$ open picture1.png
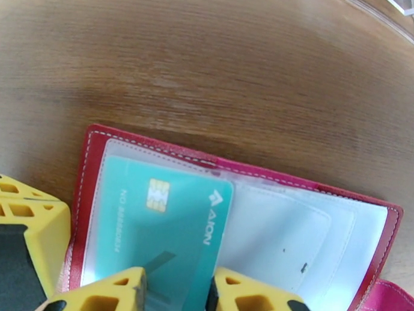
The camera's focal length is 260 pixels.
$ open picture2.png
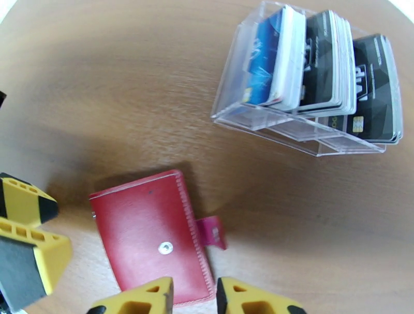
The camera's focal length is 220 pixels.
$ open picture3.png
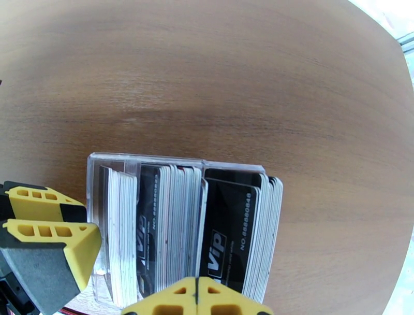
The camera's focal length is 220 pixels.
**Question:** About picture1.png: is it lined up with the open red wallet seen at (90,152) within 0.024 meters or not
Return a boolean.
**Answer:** false

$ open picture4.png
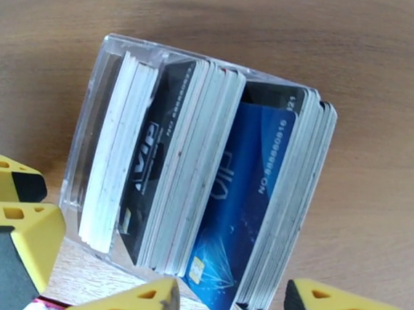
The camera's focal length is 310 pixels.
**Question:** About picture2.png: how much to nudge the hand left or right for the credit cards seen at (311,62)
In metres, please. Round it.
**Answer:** right by 0.07 meters

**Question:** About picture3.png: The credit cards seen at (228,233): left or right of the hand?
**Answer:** right

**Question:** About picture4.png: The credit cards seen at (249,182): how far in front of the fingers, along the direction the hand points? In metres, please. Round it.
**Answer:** about 0.03 meters

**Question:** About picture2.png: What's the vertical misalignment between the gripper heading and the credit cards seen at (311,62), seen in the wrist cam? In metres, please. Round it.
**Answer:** up by 0.09 meters

